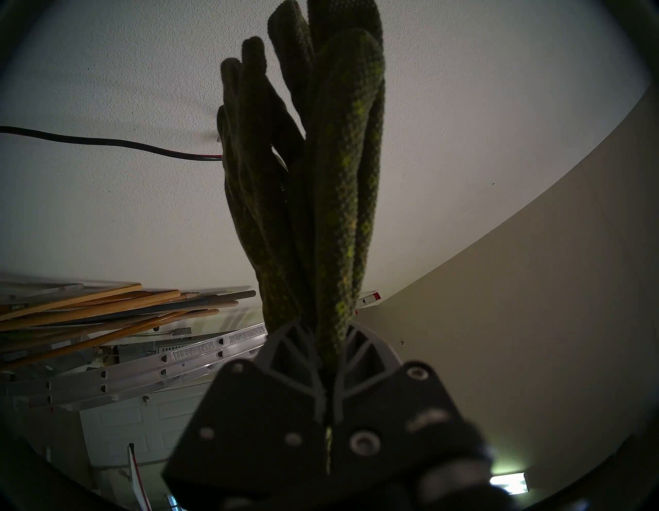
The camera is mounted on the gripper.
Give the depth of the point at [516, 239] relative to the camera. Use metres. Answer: about 1.649 m
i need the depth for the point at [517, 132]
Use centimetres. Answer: about 87.3 cm
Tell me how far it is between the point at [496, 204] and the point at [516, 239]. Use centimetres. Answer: about 46.0 cm
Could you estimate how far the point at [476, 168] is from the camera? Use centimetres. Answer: about 101.1 cm
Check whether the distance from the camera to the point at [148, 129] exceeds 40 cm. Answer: yes
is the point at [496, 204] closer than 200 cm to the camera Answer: yes
